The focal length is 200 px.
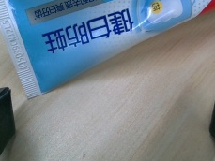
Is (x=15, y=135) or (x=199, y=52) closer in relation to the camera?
(x=15, y=135)

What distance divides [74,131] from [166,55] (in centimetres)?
6.7

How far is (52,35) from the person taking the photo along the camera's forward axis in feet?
0.32

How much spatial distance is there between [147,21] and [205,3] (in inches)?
1.34

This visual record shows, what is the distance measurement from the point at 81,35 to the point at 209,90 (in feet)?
0.24

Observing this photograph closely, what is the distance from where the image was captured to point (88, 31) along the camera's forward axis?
0.10 meters

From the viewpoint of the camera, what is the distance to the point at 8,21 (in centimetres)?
9.3

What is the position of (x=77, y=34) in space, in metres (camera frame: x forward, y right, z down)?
(0.101, -0.015, -0.023)

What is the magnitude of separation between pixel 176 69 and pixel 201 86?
16 millimetres

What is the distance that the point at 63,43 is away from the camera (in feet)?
0.33

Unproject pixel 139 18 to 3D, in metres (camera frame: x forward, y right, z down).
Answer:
(0.105, 0.016, -0.032)

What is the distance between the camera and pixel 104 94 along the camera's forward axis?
10.6 centimetres

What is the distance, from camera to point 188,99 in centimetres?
10.8

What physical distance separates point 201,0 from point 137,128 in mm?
76

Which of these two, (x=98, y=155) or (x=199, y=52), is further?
(x=199, y=52)

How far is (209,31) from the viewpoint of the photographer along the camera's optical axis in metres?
0.13

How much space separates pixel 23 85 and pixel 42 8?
1.56 inches

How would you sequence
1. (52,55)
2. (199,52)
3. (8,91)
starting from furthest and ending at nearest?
(199,52), (52,55), (8,91)

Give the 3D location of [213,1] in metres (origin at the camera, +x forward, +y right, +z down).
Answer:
(0.115, 0.057, -0.043)

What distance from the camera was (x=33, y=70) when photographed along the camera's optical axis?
0.10 metres

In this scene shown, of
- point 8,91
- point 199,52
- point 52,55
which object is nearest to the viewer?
point 8,91

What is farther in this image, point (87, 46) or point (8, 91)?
point (87, 46)

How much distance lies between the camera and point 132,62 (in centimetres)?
11.6
